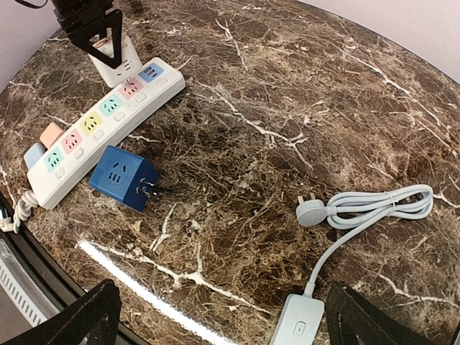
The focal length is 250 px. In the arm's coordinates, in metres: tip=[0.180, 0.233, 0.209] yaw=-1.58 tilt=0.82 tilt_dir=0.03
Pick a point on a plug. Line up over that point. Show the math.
Plug: at (123, 176)
Going straight down, the gripper lands at: (233, 276)
Offset right in the picture ≈ -0.123 m
Offset up in the picture ≈ 0.111 m
Picture right, in the arm's axes = (cos(yaw), sin(yaw)) = (cos(-1.58), sin(-1.58)) = (-0.009, -1.000)
Picture up, in the arm's axes = (-sin(yaw), cos(yaw)) = (1.000, -0.009)
Move = offset right × picture right + offset up × picture up = -0.123 × (-0.009, -1.000) + 0.111 × (1.000, -0.009) = (0.112, 0.122) m
Target = tip + move = (0.180, 0.233) + (0.112, 0.122) = (0.292, 0.355) m
Distance to move = √(0.112² + 0.122²) = 0.166 m
Lined up before the move (within 0.02 m)? 0.166 ≥ 0.02, so no
